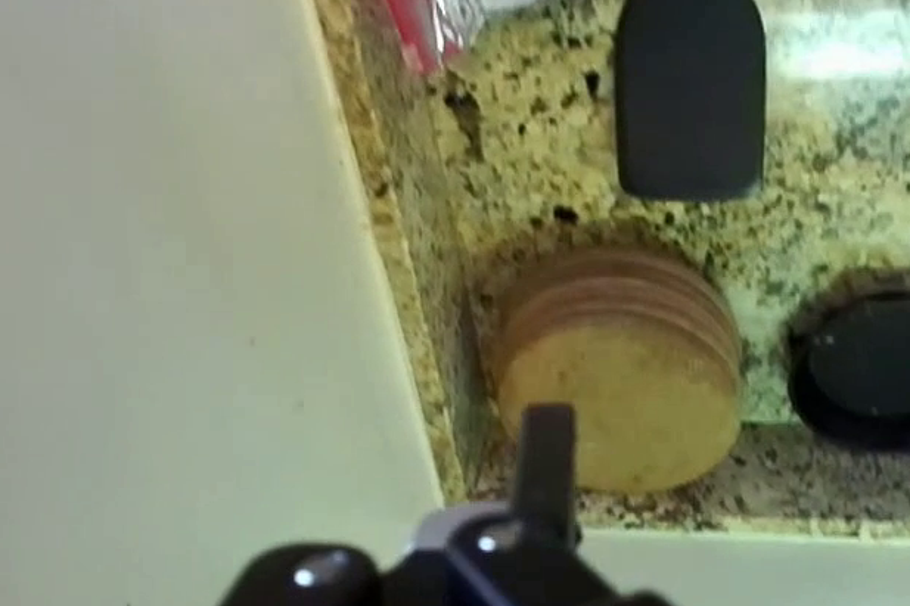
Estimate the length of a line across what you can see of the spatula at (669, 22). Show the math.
Real size ≈ 8.7 cm
Endpoints: (618, 22), (763, 22)
Size in pixels = 763 - 618 = 145 px
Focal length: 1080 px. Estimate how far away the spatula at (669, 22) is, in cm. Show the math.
Depth = focal length × real size / size in pixels = 1080 × 8.7 / 145 = 64.8 cm
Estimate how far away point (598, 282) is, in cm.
75.1
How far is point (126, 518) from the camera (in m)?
0.41
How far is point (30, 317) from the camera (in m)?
0.35
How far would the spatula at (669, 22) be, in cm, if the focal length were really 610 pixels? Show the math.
Depth = focal length × real size / size in pixels = 610 × 8.7 / 145 = 36.6 cm
